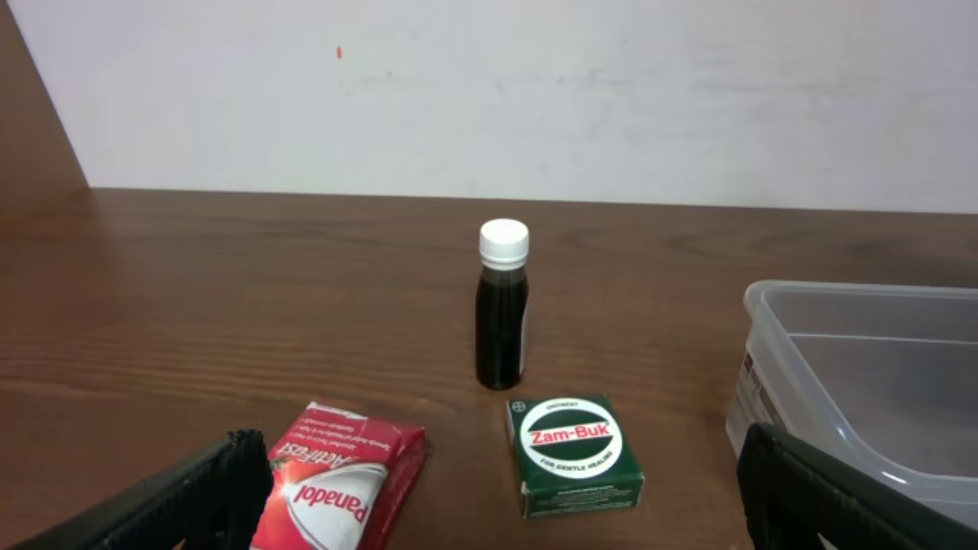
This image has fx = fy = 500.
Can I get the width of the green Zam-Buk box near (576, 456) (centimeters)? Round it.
6 centimeters.
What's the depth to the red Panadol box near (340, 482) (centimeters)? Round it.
24 centimeters.
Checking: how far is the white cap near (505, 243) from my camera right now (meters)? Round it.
0.29 meters.
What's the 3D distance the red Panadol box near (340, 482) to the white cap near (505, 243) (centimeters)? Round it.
15 centimeters.
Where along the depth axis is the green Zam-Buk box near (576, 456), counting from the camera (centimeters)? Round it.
27 centimeters.
